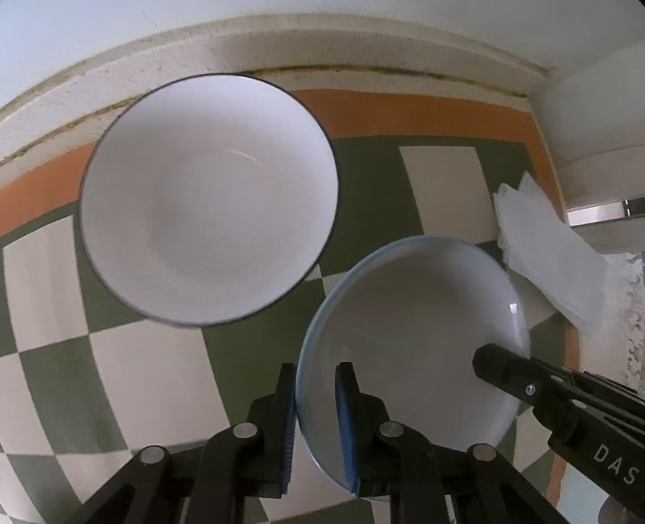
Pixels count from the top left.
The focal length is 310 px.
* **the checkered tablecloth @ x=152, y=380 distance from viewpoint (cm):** 14.9
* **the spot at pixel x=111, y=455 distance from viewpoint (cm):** 13.4
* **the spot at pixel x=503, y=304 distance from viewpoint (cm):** 12.9
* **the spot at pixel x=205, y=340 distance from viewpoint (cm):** 15.9
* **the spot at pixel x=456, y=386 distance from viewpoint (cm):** 13.6
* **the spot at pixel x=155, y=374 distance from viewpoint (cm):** 15.0
